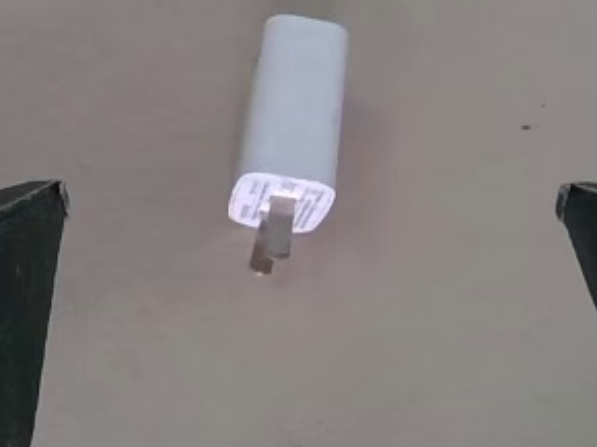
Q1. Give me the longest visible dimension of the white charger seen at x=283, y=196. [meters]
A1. Approximately 0.067 m.

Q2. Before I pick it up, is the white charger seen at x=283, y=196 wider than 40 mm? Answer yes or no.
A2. No

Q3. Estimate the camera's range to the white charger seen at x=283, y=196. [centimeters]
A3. Roughly 20.3 cm from the viewpoint.

